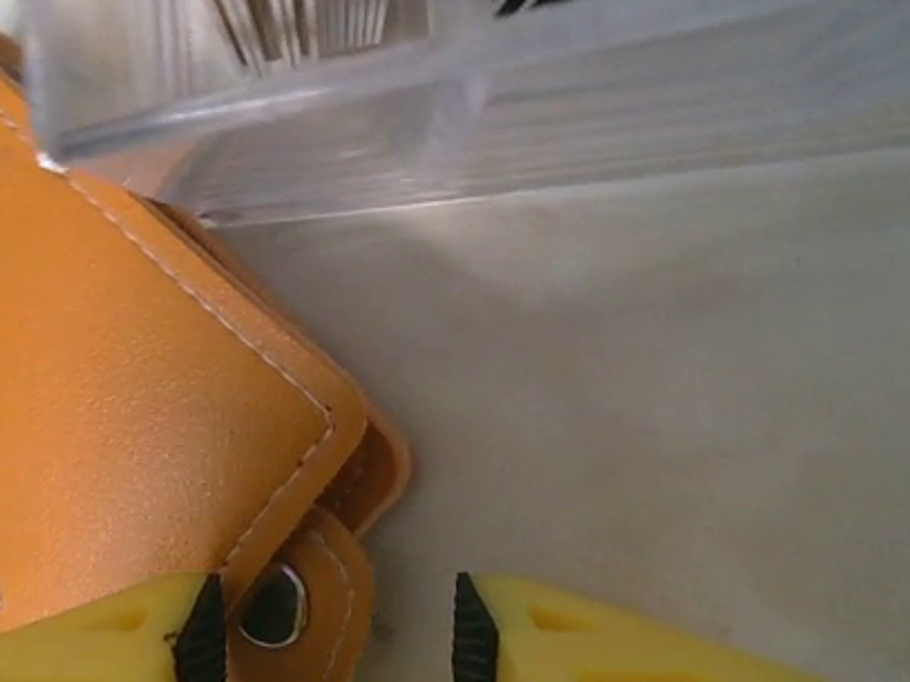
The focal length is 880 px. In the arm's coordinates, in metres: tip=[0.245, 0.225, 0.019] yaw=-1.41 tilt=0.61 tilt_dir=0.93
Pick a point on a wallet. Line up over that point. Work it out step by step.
Wallet: at (45, 403)
Where the gripper would land: (341, 617)
Gap right in the picture ≈ -0.032 m
Gap up in the picture ≈ 0.021 m
Picture right, in the arm's axes = (cos(yaw), sin(yaw)) = (cos(-1.41), sin(-1.41)) = (0.160, -0.987)
Picture up, in the arm's axes = (-sin(yaw), cos(yaw)) = (0.987, 0.160)
Move = gap right × picture right + gap up × picture up = -0.032 × (0.160, -0.987) + 0.021 × (0.987, 0.160) = (0.016, 0.035) m
Goal = tip + move = (0.245, 0.225) + (0.016, 0.035) = (0.261, 0.260) m
Distance to move = √(0.016² + 0.035²) = 0.038 m
Lined up before the move (within 0.02 m)? 0.038 ≥ 0.02, so no
